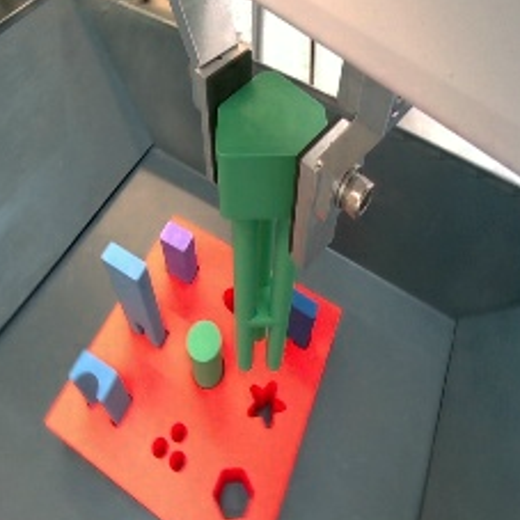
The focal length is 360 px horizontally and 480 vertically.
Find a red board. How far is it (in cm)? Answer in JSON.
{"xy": [209, 440], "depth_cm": 34.6}
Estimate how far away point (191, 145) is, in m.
0.549
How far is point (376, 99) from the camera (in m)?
0.092
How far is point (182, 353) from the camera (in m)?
0.383
